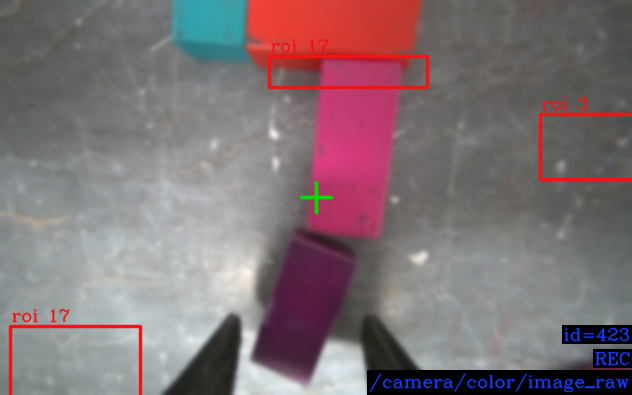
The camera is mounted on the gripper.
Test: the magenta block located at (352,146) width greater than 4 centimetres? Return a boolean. False
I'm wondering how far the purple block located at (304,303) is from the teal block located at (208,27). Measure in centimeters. Roughly 10.7 centimetres
